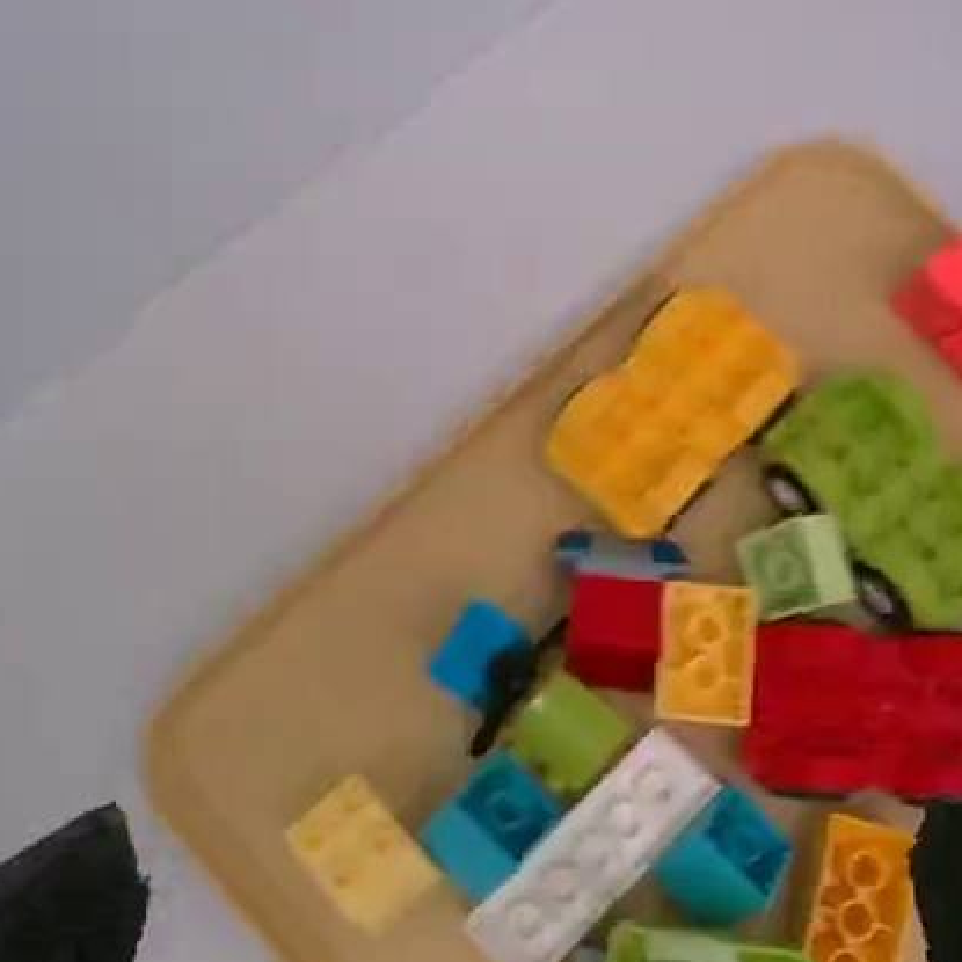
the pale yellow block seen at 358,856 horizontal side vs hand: left
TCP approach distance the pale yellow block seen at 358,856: 16.0 centimetres
